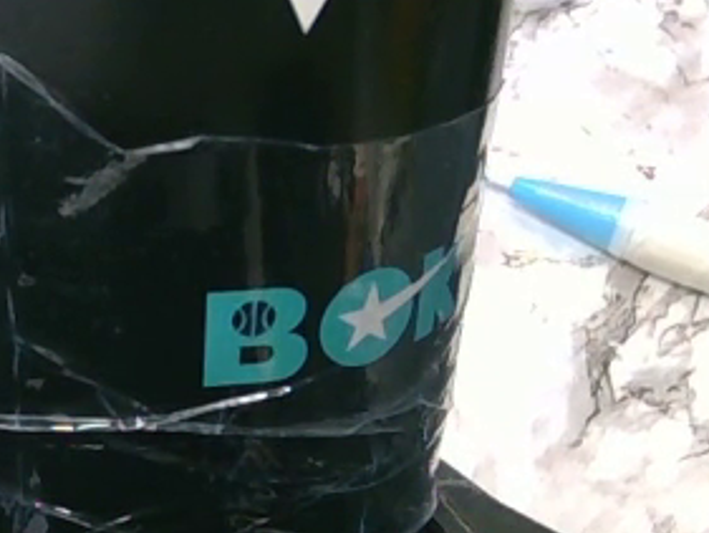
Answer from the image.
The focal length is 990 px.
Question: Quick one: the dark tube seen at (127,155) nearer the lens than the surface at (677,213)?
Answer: yep

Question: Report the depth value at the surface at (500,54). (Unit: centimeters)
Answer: Roughly 8.4 cm from the viewpoint.

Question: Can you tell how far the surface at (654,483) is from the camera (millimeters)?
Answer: Roughly 381 mm from the viewpoint.

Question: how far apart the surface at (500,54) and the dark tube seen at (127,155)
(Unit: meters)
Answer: It's about 0.034 m.

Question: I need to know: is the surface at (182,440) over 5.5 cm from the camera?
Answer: yep

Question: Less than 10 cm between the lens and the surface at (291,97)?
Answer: yep

